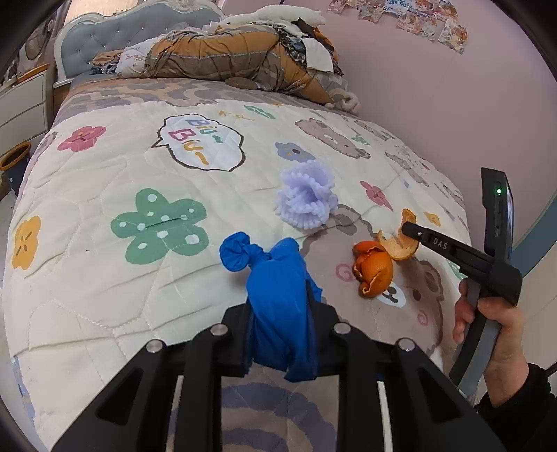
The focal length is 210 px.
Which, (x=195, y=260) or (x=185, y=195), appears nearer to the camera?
(x=195, y=260)

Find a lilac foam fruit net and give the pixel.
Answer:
(306, 200)

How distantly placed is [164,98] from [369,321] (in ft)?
2.333

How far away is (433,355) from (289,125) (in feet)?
1.867

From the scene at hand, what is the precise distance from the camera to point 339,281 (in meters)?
0.203

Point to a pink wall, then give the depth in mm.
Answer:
(435, 97), 959 mm

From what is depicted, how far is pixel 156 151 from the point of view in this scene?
9.33 inches

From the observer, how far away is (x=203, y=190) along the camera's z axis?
0.225m

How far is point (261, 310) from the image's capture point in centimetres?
9.4

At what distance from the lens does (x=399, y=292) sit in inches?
8.54

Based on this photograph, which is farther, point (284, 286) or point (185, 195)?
point (185, 195)

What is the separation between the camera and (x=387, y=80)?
44.85 inches

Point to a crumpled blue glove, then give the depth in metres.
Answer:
[275,278], 0.109 metres

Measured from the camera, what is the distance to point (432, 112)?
103.2 centimetres

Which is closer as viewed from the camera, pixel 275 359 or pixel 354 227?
pixel 275 359

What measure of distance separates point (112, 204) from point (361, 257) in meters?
0.263

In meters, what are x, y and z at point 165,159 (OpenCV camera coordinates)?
(-0.146, -0.099, 0.234)

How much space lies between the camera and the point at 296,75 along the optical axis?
3.097 ft

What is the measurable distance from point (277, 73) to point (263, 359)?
125.1 cm

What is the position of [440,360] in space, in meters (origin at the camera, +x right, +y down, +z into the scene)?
(0.188, 0.144, 0.163)
